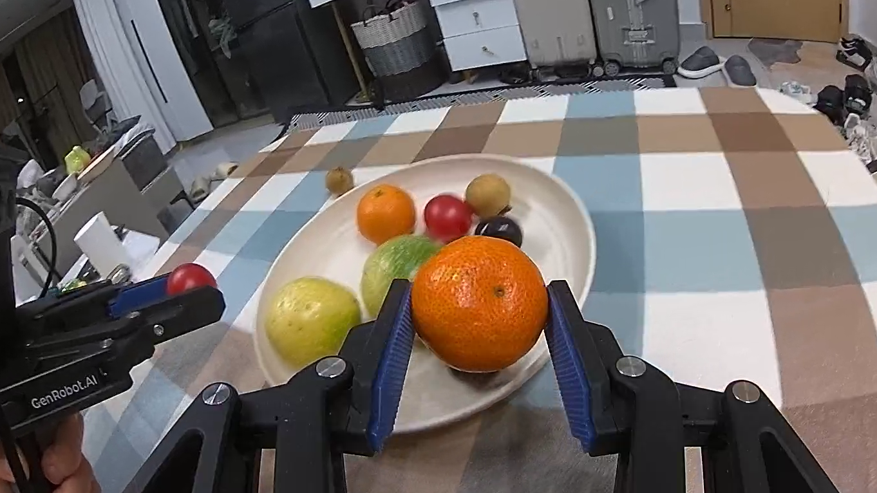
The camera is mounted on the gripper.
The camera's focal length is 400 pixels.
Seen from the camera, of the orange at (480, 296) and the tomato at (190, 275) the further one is the tomato.
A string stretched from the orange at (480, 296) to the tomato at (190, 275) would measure 15 cm.
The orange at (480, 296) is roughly 4 cm across.
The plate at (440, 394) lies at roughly 16 cm from the camera.
